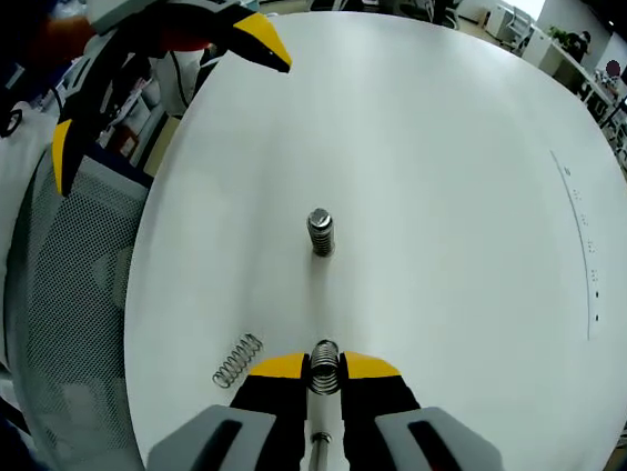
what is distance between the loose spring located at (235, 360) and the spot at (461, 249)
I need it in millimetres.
Somewhere around 209 mm.
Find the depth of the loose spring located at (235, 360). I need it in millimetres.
It's about 158 mm away.
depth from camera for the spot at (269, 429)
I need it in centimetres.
4.6 cm, roughly.
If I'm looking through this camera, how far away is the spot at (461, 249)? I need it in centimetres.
17.3 cm.
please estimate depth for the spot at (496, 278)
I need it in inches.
Roughly 6.3 in from the viewpoint.
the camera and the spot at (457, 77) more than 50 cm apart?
no
